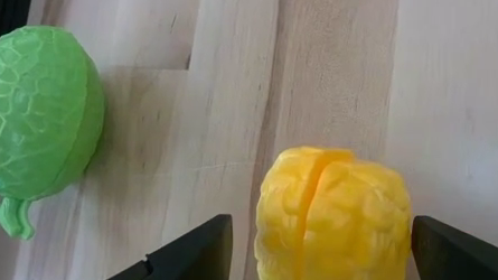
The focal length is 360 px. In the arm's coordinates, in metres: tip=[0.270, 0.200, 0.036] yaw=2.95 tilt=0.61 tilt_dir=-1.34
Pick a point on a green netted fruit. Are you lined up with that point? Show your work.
Green netted fruit: at (29, 113)
Spot straight below the gripper: (324, 229)
Error right in the picture ≈ -0.101 m
Error up in the picture ≈ 0.041 m
Picture right, in the arm's axes = (cos(yaw), sin(yaw)) = (cos(2.95), sin(2.95)) = (-0.982, 0.190)
Picture up, in the arm's axes = (-sin(yaw), cos(yaw)) = (-0.190, -0.982)
Move = error right × picture right + error up × picture up = -0.101 × (-0.982, 0.190) + 0.041 × (-0.190, -0.982) = (0.091, -0.059) m
Target = tip + move = (0.270, 0.200) + (0.091, -0.059) = (0.361, 0.141) m
Distance to move = √(0.091² + (-0.059)²) = 0.108 m
Lined up (within 0.02 m)? 0.108 ≥ 0.02, so no
